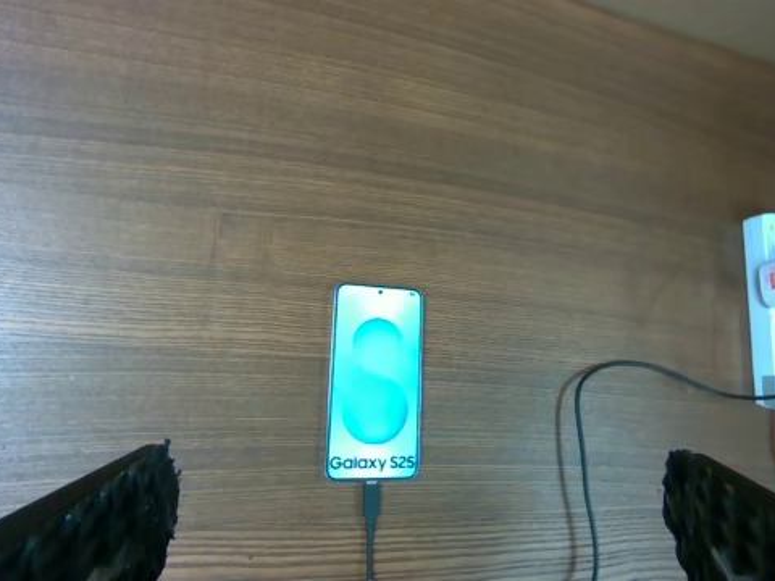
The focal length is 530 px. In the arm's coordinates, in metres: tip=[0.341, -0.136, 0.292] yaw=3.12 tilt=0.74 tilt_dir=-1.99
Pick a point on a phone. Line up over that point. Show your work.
Phone: pixel (373, 436)
Going straight down, the gripper lands at: (286, 424)
Error right in the picture ≈ 0.063 m
Error up in the picture ≈ -0.009 m
Picture right, in the arm's axes = (cos(yaw), sin(yaw)) = (cos(3.12), sin(3.12)) = (-1.000, 0.022)
Picture up, in the arm's axes = (-sin(yaw), cos(yaw)) = (-0.022, -1.000)
Move = error right × picture right + error up × picture up = 0.063 × (-1.000, 0.022) + (-0.009) × (-0.022, -1.000) = (-0.063, 0.010) m
Target = tip + move = (0.341, -0.136) + (-0.063, 0.010) = (0.278, -0.126) m
Distance to move = √((-0.063)² + 0.010²) = 0.064 m
Lined up before the move (within 0.02 m)? 0.064 ≥ 0.02, so no
